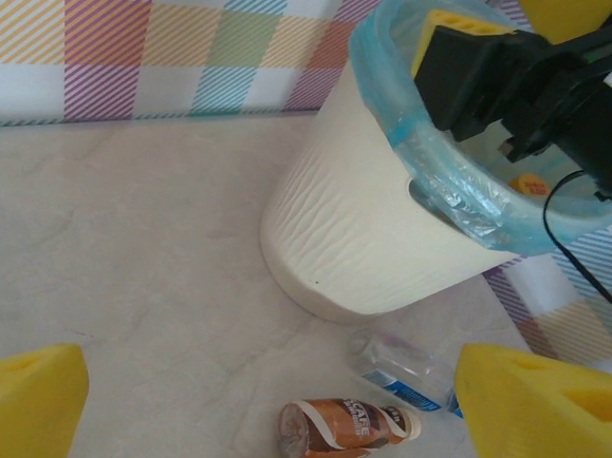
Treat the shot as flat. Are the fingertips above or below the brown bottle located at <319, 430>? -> above
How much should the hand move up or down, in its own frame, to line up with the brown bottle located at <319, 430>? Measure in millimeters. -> 275 millimeters down
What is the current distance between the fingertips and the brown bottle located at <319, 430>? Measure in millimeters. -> 334 millimeters
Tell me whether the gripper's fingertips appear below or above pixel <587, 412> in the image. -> above
